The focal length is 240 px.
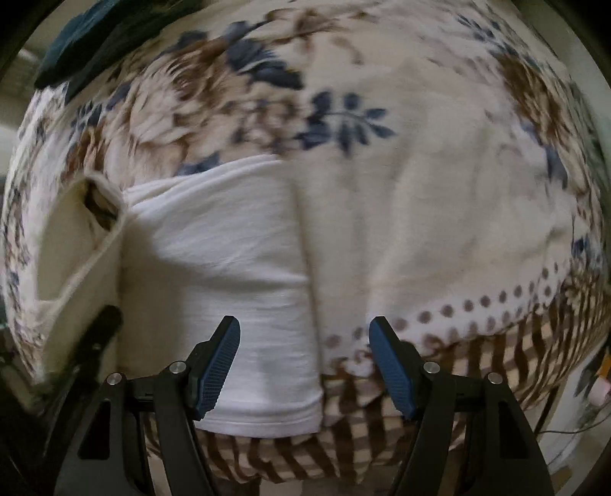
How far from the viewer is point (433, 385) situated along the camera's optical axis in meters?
0.06

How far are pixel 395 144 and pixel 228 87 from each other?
0.15 m

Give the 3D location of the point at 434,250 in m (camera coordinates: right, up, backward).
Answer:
(0.090, 0.005, -0.147)

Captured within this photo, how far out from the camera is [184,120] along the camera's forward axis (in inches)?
6.62

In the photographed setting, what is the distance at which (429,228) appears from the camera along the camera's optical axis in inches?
5.80

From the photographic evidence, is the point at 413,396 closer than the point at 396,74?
Yes

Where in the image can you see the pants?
(229, 267)

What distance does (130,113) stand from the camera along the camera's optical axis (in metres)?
0.17

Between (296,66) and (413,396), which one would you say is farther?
(296,66)

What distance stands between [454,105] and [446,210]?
3.95 inches

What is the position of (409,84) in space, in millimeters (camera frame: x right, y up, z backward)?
(88, 146, -143)

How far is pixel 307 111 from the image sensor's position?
15.4cm

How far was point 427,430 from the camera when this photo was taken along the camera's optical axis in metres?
0.04

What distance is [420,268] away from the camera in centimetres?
14.8

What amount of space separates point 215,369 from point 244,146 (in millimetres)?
155

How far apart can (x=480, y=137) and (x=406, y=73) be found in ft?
0.28

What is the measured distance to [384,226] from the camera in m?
0.15

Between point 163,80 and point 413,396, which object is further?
point 163,80
